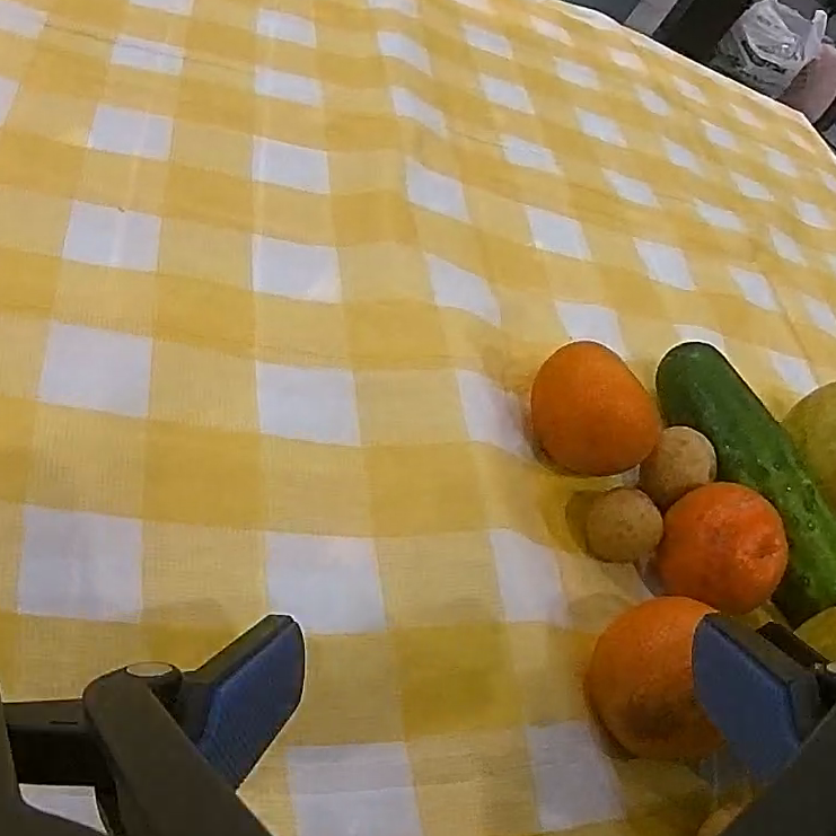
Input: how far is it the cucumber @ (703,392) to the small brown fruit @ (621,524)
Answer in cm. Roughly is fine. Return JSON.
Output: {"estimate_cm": 7}
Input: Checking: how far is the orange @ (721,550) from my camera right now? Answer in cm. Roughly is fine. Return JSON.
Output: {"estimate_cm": 25}
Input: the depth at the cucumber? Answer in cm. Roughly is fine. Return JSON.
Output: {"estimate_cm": 30}
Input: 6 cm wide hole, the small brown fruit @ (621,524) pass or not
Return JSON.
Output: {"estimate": true}
